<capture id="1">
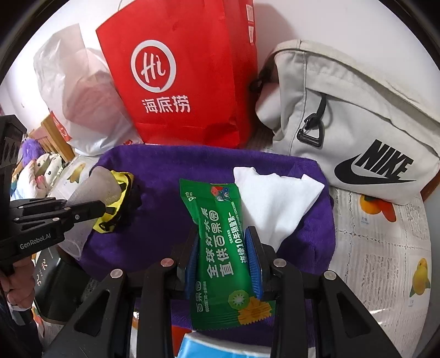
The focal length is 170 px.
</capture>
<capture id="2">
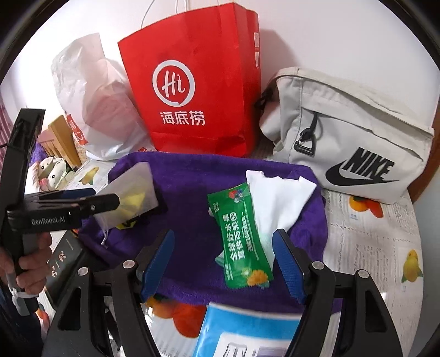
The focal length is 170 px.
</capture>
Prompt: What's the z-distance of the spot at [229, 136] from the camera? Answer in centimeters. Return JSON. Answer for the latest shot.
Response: {"value_cm": 27.2}

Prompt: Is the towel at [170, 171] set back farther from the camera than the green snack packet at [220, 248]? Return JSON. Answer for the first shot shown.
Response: {"value": true}

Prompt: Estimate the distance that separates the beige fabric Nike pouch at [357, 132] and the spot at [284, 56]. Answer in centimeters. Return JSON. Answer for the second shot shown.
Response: {"value_cm": 19.9}

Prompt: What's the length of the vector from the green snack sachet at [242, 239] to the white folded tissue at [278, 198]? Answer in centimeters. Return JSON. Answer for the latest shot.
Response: {"value_cm": 6.3}

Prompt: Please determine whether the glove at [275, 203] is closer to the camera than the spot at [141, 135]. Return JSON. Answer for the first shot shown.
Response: {"value": true}

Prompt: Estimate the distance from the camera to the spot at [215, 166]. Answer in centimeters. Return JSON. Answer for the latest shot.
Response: {"value_cm": 28.0}

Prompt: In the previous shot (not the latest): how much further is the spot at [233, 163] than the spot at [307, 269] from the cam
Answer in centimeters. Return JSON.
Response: {"value_cm": 9.8}

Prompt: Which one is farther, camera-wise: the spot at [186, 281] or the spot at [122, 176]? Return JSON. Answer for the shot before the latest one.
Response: {"value": "spot at [122, 176]"}

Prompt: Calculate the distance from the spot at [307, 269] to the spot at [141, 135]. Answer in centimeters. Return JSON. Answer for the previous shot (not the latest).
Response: {"value_cm": 36.7}

